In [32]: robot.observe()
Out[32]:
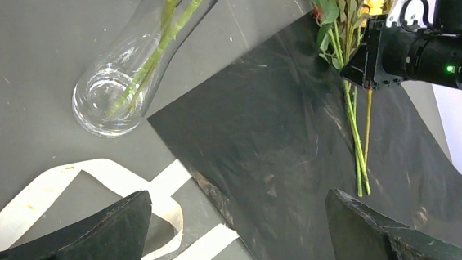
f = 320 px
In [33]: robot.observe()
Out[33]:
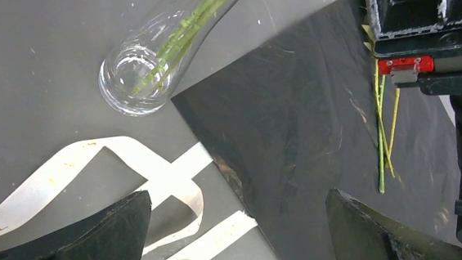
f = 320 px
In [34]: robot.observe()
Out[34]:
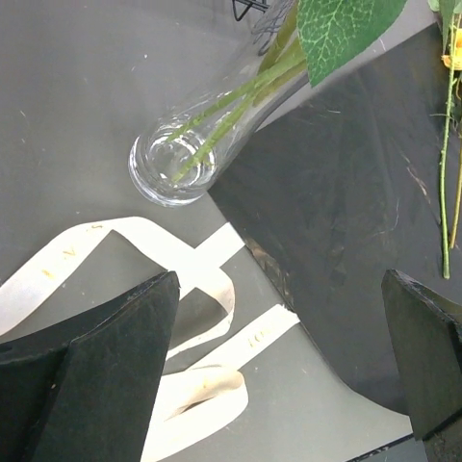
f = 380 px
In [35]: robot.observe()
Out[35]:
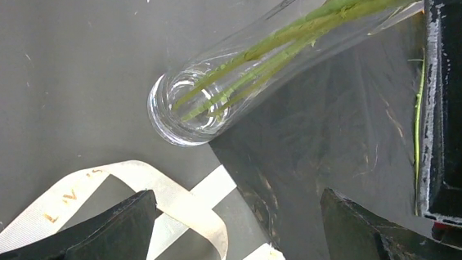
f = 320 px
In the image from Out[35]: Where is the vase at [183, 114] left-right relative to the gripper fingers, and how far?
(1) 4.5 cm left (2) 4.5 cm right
(1)
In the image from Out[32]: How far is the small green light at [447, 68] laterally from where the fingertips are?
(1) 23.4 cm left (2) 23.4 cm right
(2)
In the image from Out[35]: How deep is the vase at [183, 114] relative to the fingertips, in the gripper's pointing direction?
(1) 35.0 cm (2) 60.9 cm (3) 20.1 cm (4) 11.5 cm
(4)
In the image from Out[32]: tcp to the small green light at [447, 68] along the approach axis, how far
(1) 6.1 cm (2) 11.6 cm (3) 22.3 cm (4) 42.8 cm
(3)
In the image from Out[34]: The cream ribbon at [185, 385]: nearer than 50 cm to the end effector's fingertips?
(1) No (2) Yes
(2)
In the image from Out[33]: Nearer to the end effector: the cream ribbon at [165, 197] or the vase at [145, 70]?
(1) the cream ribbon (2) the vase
(1)
